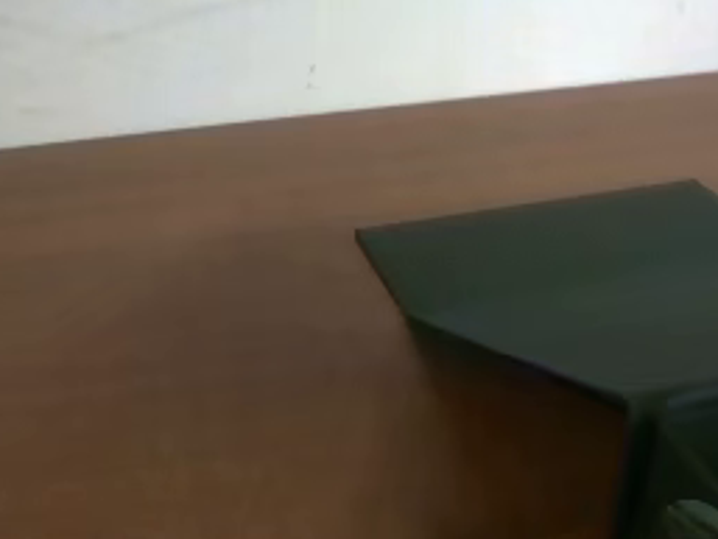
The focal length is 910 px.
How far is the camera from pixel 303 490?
0.336m

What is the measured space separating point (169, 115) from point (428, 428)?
1.076 ft

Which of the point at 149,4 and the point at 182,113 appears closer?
the point at 149,4

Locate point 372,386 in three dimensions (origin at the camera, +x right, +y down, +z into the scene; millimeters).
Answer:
(4, 49, 387)

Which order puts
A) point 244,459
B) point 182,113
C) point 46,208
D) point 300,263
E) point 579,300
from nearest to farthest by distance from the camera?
point 244,459
point 579,300
point 300,263
point 46,208
point 182,113

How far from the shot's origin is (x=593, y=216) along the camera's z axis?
512mm

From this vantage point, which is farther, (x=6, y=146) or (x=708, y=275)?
(x=6, y=146)

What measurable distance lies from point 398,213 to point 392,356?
129mm

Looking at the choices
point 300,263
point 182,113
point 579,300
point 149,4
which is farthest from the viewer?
point 182,113

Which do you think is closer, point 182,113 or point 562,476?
point 562,476

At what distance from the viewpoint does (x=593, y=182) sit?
546 mm

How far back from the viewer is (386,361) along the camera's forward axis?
0.401 m

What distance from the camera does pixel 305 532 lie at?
320mm

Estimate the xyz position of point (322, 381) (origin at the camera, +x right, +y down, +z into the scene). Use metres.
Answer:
(-0.017, 0.047, 0.388)

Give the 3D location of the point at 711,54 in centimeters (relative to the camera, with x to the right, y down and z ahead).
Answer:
(25.2, -15.7, 69.5)

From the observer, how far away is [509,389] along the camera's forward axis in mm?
389

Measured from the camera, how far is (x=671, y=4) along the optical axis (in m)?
0.665

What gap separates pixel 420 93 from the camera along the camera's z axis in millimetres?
646

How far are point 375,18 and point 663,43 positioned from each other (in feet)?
0.709

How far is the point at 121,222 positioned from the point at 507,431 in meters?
0.247

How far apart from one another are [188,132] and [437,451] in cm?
32.9

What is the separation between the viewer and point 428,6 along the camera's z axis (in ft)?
2.017

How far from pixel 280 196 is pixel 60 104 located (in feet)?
0.563
